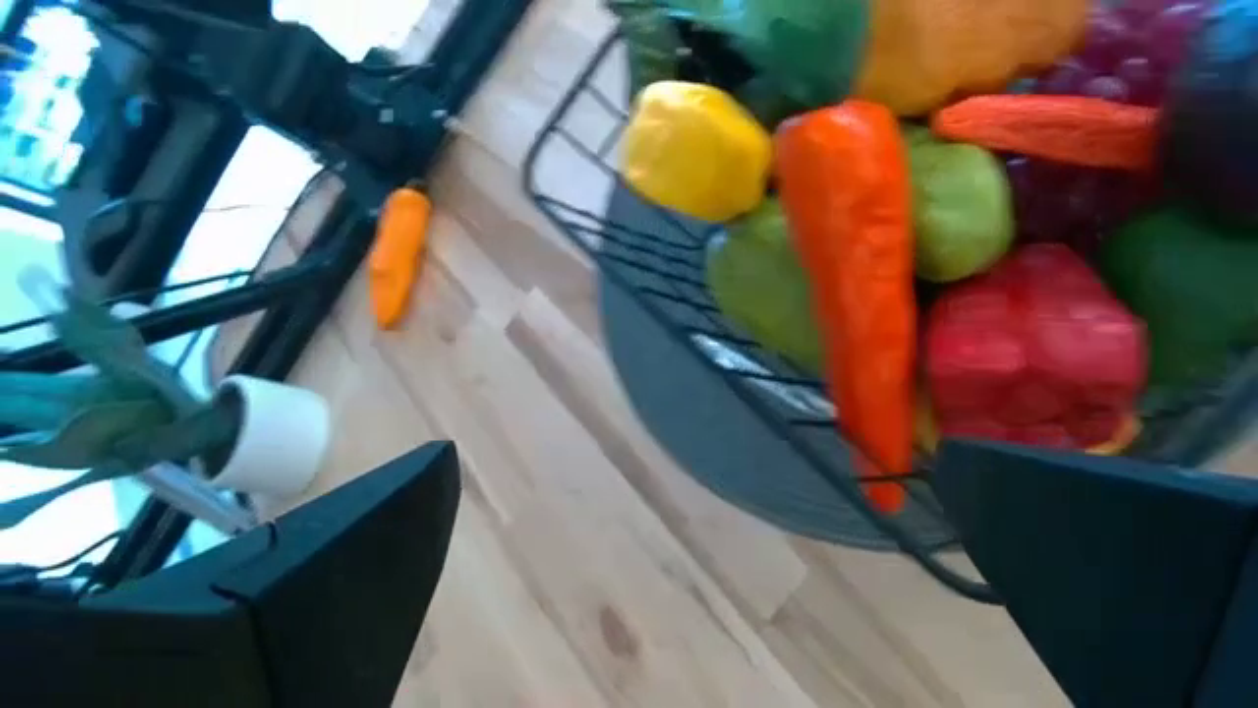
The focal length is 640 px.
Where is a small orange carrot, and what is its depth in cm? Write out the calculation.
Pixel: (1068, 128)
Edge pixels: (1041, 156), (1048, 97)
Size in pixels = sqrt((1048 - 1041)^2 + (156 - 97)^2) = 59 px
Actual size: about 1.9 cm
Depth = focal length * actual size / size in pixels = 640 * 1.9 / 59 = 20.6 cm
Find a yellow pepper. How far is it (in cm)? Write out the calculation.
Pixel: (696, 148)
Edge pixels: (678, 211), (719, 90)
Size in pixels = sqrt((719 - 678)^2 + (211 - 90)^2) = 128 px
Actual size: about 4.8 cm
Depth = focal length * actual size / size in pixels = 640 * 4.8 / 128 = 24.0 cm
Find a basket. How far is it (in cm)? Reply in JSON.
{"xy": [643, 244], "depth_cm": 42.3}
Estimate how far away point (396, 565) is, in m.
0.08
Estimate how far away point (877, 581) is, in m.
0.30
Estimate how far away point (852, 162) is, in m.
0.18
